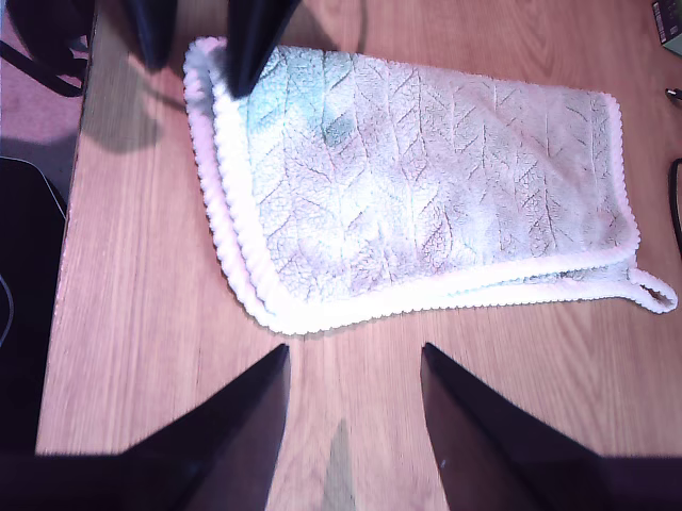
Give me the range from the camera to the tea towel near [427, 202].
Options: 25.1 centimeters | 44.7 centimeters
25.1 centimeters
Give me the range from the camera to the smooth wood-grain desk near [160, 350].
Options: 9.6 centimeters | 18.1 centimeters | 34.2 centimeters | 5.1 centimeters
18.1 centimeters
Give me the range from the camera to the spot at pixel [615, 88].
Options: 39.2 centimeters | 83.1 centimeters
39.2 centimeters
Give me the range from the camera to the spot at pixel [539, 366].
Options: 27.3 centimeters | 14.4 centimeters
27.3 centimeters
